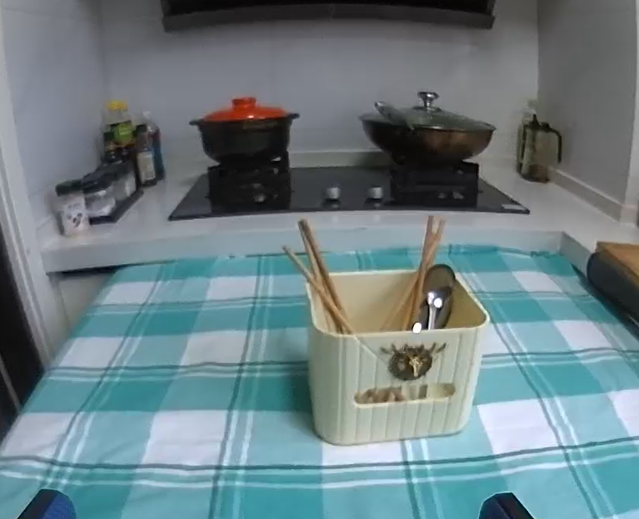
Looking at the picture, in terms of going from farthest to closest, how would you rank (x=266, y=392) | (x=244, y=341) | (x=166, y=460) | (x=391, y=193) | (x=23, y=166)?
(x=391, y=193) > (x=23, y=166) > (x=244, y=341) > (x=266, y=392) > (x=166, y=460)

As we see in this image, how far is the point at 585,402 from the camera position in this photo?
488 millimetres

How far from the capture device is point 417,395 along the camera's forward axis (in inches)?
16.75

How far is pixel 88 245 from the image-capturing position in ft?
2.761

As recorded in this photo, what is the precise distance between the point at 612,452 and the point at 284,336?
0.428 metres

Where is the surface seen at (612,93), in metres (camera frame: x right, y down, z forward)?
(0.695, -0.430, 0.953)

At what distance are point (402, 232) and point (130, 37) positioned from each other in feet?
3.170

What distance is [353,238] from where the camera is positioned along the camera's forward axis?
871 mm

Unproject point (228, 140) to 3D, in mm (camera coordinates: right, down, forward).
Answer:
(-191, -265, 1024)

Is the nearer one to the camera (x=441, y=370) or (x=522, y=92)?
(x=441, y=370)

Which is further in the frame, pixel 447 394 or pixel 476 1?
pixel 476 1

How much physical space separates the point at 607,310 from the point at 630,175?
1.431 feet

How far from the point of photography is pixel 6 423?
2.961 feet

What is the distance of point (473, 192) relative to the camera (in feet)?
3.570

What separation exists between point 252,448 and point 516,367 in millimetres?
338

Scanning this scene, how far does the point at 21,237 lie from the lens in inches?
30.45

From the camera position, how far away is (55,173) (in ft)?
3.012
